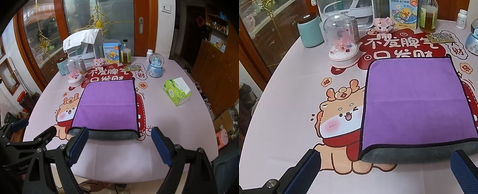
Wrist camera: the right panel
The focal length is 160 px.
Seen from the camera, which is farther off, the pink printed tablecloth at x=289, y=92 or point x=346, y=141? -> The pink printed tablecloth at x=289, y=92.
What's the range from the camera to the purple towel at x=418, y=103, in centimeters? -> 38.1 cm.
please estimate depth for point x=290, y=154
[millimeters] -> 359 mm.
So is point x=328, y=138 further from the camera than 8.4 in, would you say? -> Yep.
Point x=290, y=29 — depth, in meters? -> 1.636 m.
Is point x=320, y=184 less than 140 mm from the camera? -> Nope.
